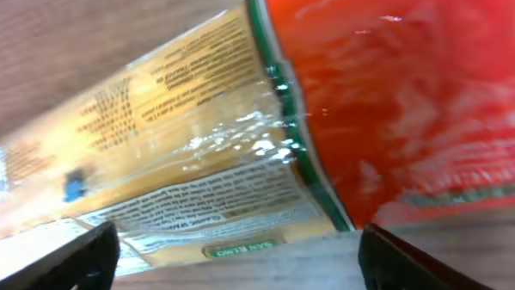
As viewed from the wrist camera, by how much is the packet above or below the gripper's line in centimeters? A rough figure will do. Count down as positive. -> -4
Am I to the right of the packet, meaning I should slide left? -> No
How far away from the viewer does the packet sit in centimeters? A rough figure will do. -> 8
